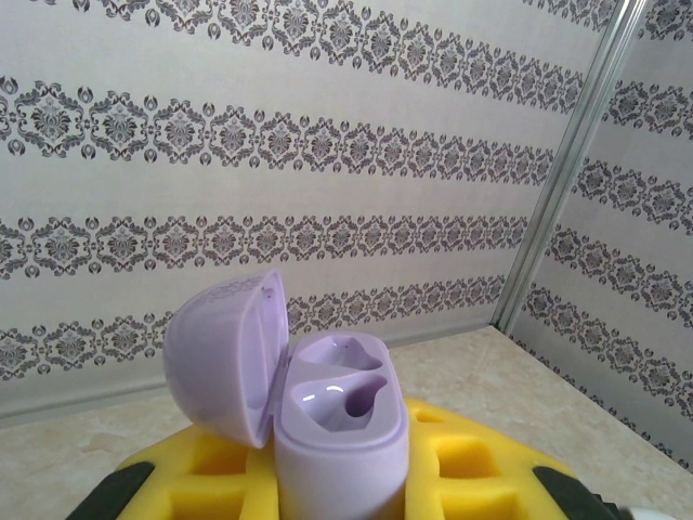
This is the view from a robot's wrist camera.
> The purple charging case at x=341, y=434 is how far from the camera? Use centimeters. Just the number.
5.8
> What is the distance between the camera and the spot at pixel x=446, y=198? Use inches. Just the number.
28.4
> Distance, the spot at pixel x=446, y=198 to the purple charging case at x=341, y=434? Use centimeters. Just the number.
70.1
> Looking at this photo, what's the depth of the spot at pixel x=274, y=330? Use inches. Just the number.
3.3
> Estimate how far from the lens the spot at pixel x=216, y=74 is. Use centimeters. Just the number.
46.2
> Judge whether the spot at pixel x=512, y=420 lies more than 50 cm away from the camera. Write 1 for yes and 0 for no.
1
